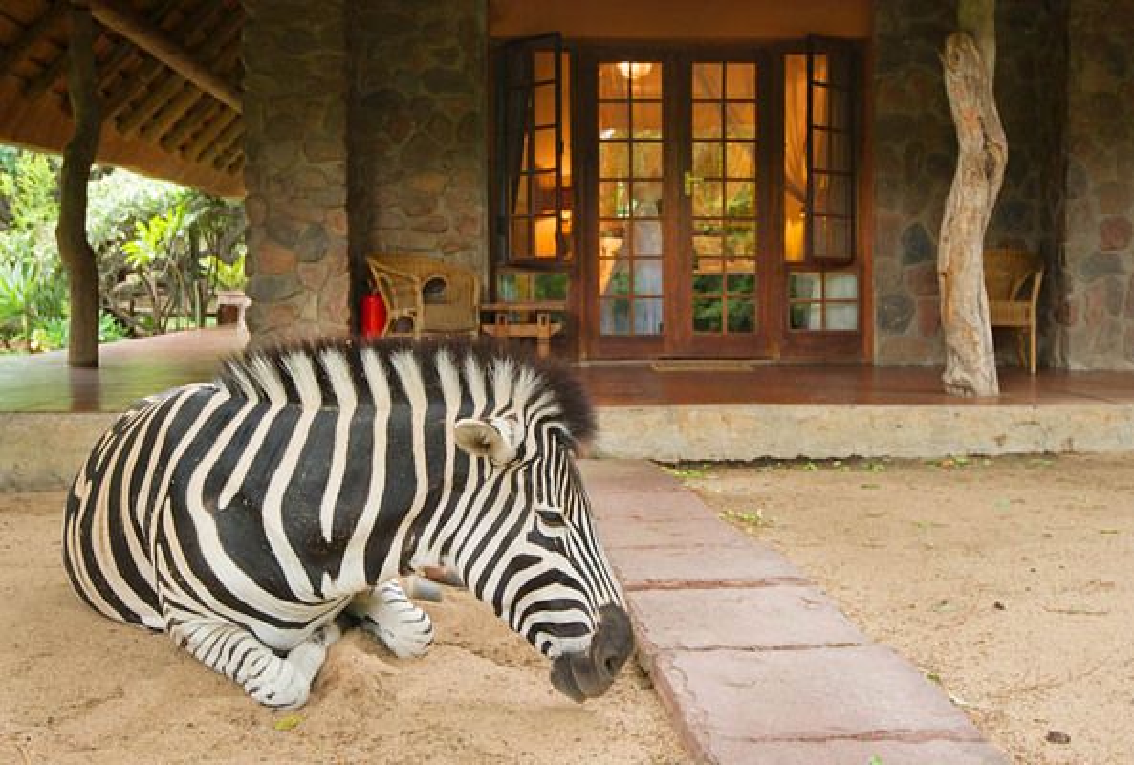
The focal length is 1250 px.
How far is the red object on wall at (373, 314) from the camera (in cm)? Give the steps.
Endpoints: (374, 290), (374, 337)
Real span ≈ 30.1 cm
Span in the image = 337 − 290 = 47 px
Distance = focal length × real span / span in the image = 1250 × 30.1 / 47 = 800.5 cm
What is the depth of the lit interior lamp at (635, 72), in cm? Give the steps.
Endpoints: (617, 67), (652, 68)
Real span ≈ 24.1 cm
Span in the image = √((652 − 617)² + (68 − 67)²) = 35 px
Distance = focal length × real span / span in the image = 1250 × 24.1 / 35 = 860.7 cm
